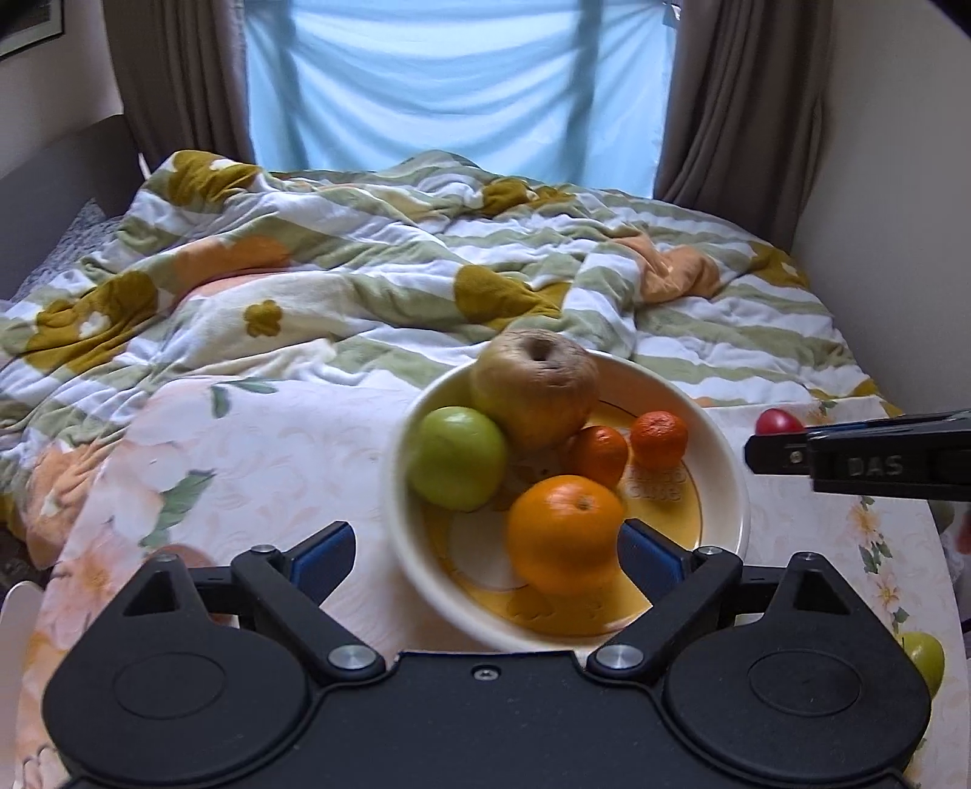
The camera depth at the large orange is 18.6 cm.
The range from the camera to the green apple seen at column 456, row 459 is 21.3 cm.
The wrinkled brown apple seen at column 534, row 383 is approximately 6.8 cm in width.
Between the rumpled striped blanket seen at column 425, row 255 and the red fruit, the one lying at greater depth is the rumpled striped blanket.
The green apple seen at column 456, row 459 has a width of 5.0 cm.
